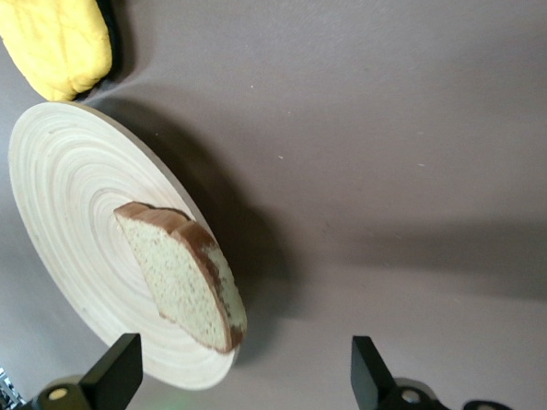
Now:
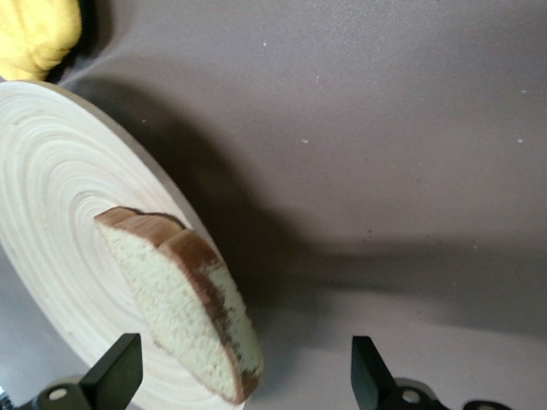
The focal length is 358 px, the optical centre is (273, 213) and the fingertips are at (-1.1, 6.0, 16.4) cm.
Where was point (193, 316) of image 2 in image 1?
[195, 285]
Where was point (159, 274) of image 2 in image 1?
[170, 254]
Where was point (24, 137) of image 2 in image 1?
[56, 144]
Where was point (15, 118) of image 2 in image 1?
[50, 128]
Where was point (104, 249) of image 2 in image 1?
[118, 236]
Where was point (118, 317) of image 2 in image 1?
[127, 295]
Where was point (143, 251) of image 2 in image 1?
[157, 236]
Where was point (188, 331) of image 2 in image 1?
[190, 298]
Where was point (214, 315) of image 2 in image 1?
[211, 283]
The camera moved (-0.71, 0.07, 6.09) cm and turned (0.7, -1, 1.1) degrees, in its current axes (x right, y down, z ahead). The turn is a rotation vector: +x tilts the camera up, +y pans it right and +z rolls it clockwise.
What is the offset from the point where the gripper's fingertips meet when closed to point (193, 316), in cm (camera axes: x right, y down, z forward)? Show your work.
In image 1: (195, 285)
Lens distortion: small
Corrected for the turn = (195, 285) rotated by (-0.7, 1, -1.1) degrees = (203, 291)
Shift in y = 291 - 316 = -25 px
Pixels from centre = 291 - 213 = 78 px
Depth = (focal length * move down - pixels from centre * move ahead) / shift = (358 * 0.07 - 78 * 6.09) / (-25) = (25.06 - 475.02) / (-25) = -449.96 / (-25) = 18.0 cm
Right of the camera = (x - centre x) * depth / focal length = (193 - 273) * 18.0 / 358 = -4.0 cm
Down from the camera = (y - centre y) * depth / focal length = (316 - 213) * 18.0 / 358 = 5.2 cm
From the fingertips = (right, down, depth) - fingertips = (-4.0, 5.2, 18.0) - (-1.1, 6.0, 16.4) = (-2.9, -0.8, 1.6) cm
Would closing now pinch that exact spot? no
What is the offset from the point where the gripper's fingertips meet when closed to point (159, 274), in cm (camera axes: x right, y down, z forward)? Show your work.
In image 1: (170, 254)
Lens distortion: small
Corrected for the turn = (170, 254) rotated by (-0.7, 1, -1.1) degrees = (177, 260)
Shift in x = 177 - 159 = 18 px
Pixels from centre = 177 - 273 = -96 px
Depth = (focal length * move right - pixels from centre * move ahead) / shift = (358 * (-0.71) - (-96) * 6.09) / 18 = (-254.18 - (-584.64)) / 18 = 330.46 / 18 = 18.4 cm
Right of the camera = (x - centre x) * depth / focal length = (159 - 273) * 18.4 / 358 = -5.9 cm
Down from the camera = (y - centre y) * depth / focal length = (274 - 213) * 18.4 / 358 = 3.1 cm
From the fingertips = (right, down, depth) - fingertips = (-5.9, 3.1, 18.4) - (-1.1, 6.0, 16.4) = (-4.8, -2.9, 2.0) cm
Would closing now pinch that exact spot? no
